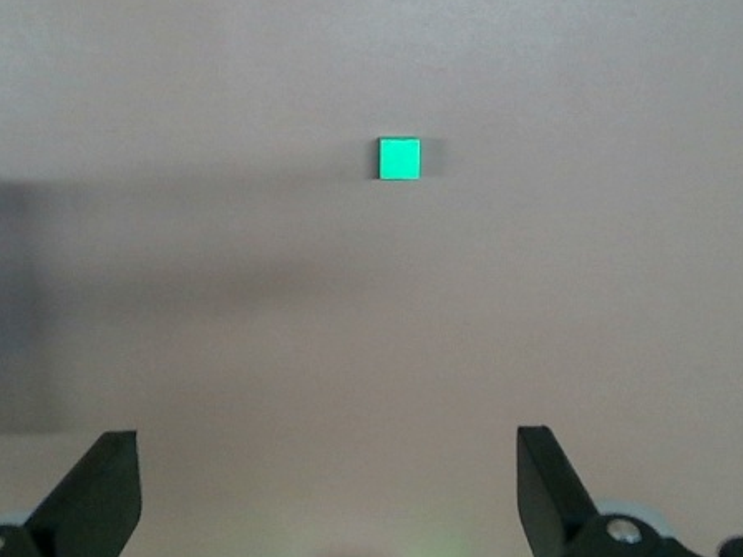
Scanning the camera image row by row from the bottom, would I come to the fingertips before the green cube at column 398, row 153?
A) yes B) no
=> A)
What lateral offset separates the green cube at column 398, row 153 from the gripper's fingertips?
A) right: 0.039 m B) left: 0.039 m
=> A)
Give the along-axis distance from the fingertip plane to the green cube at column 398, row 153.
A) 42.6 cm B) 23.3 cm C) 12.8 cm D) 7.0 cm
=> A)
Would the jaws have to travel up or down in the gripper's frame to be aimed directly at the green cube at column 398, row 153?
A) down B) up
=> B)
